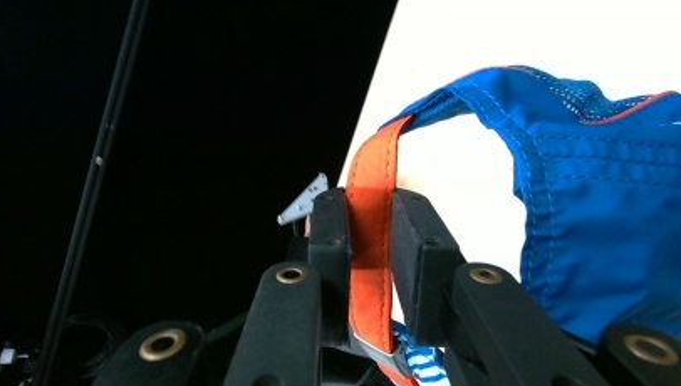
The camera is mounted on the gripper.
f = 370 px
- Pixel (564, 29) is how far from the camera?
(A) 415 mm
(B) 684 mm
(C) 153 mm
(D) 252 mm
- A
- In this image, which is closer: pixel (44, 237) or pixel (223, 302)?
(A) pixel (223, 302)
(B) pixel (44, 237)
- B
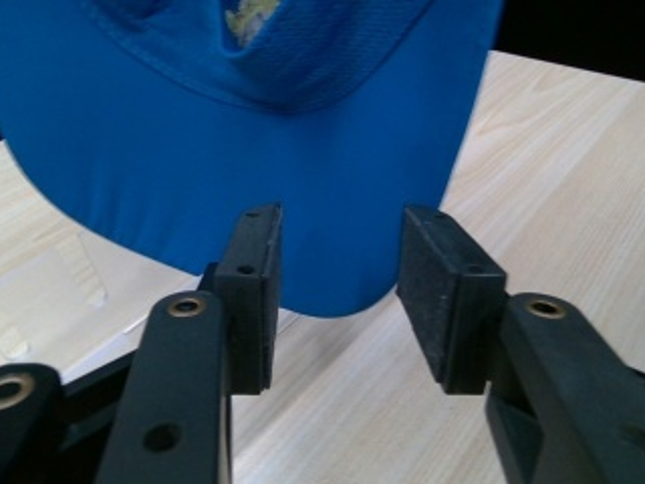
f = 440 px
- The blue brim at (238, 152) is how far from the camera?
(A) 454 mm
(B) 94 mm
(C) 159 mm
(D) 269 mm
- C
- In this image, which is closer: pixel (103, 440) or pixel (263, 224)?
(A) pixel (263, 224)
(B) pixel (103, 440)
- B
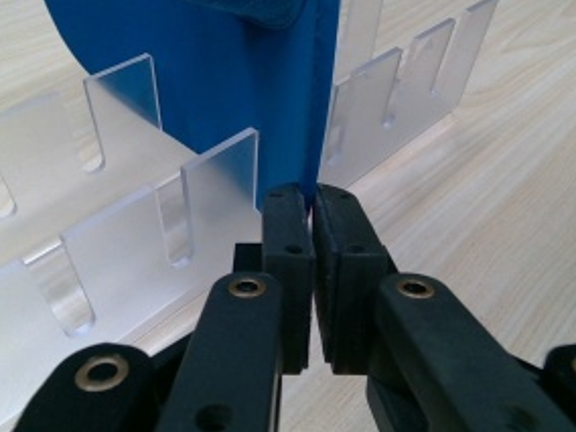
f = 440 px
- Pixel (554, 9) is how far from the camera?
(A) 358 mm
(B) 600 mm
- A
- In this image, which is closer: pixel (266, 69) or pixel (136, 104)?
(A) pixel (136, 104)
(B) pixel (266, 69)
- B
